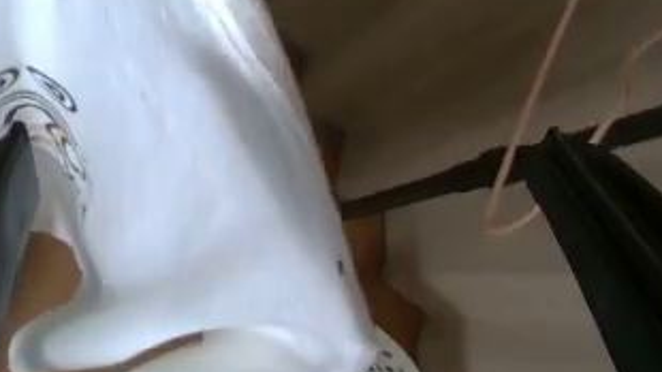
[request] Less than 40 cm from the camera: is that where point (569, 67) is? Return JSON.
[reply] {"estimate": false}
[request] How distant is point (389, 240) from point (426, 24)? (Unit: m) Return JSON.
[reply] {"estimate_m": 0.544}
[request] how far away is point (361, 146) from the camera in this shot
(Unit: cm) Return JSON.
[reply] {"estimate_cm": 138.9}
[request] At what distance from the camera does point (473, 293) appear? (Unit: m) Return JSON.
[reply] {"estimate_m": 1.232}
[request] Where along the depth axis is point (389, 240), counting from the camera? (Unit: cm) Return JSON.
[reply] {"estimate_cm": 146.3}
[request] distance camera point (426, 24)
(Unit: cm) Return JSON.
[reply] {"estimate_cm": 105.2}
